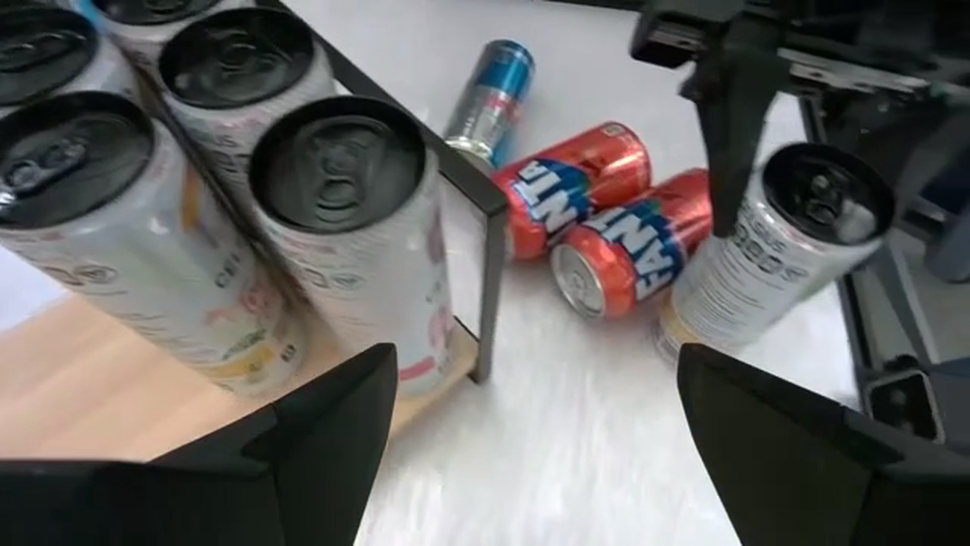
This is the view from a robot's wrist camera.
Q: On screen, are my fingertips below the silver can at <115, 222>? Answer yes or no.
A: Yes.
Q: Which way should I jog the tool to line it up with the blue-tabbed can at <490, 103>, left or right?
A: From what I can see, left.
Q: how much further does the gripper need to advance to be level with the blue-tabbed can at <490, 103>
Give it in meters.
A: About 0.310 meters.
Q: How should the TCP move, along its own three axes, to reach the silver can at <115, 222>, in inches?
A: In the end effector's own frame, reaching the silver can at <115, 222> takes a move of 4.7 inches left, 0.9 inches up and 1.6 inches forward.
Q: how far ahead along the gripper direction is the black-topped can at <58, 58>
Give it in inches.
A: Around 3.3 inches to go.
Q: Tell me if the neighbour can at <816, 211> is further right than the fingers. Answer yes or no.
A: yes
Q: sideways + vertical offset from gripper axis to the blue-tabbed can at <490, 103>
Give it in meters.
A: Move the gripper 0.011 meters left and 0.052 meters up.
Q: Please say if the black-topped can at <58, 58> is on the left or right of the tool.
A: Left, I think.
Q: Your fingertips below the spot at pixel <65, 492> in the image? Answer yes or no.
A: No.
